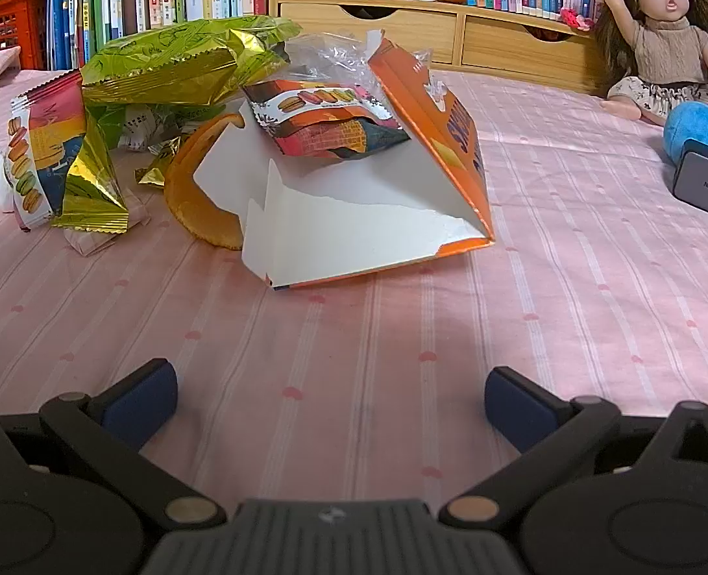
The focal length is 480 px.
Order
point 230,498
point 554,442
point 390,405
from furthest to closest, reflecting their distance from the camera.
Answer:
1. point 390,405
2. point 230,498
3. point 554,442

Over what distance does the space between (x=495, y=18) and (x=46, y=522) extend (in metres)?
0.680

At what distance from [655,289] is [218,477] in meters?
0.214

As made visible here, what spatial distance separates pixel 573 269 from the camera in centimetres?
22.1

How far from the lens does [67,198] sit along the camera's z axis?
0.208 metres

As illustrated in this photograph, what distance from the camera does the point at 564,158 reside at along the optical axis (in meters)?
0.340

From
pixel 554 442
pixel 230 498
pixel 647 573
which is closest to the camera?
pixel 647 573

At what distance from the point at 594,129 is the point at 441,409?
0.383 m

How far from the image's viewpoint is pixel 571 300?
201 millimetres

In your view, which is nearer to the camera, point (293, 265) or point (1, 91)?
point (293, 265)

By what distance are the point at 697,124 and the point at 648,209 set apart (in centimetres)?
12.4

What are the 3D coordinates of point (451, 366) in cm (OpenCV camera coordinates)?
(3.5, 2.8, 16.9)

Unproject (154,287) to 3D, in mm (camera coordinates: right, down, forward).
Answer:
(-84, 1, 194)

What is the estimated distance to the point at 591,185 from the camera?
1.000ft

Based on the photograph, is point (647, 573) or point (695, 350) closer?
point (647, 573)

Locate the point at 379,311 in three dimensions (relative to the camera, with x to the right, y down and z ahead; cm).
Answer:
(1.0, 1.0, 19.0)

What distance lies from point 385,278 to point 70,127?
182 millimetres

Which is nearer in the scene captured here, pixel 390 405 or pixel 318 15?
pixel 390 405

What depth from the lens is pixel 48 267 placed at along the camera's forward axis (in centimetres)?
20.0

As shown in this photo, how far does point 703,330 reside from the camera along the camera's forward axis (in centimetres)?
18.6

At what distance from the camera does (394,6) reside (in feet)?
1.836

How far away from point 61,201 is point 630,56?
0.635m

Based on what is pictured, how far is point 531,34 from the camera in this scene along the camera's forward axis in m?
0.564
